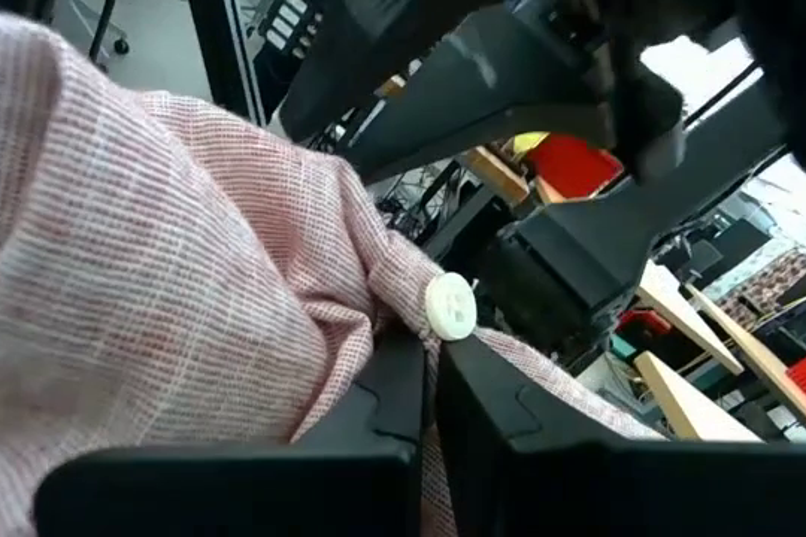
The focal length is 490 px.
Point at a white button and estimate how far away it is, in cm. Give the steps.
Position in the image: (450, 297)
Edges: (450, 273), (450, 340)
Size in pixels = 340 - 273 = 67 px
Physical size ≈ 1.4 cm
Distance from the camera = focal length × physical size / size in pixels = 490 × 1.4 / 67 = 10.2 cm
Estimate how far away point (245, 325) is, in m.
0.084
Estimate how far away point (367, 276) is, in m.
0.101
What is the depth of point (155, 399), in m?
0.080
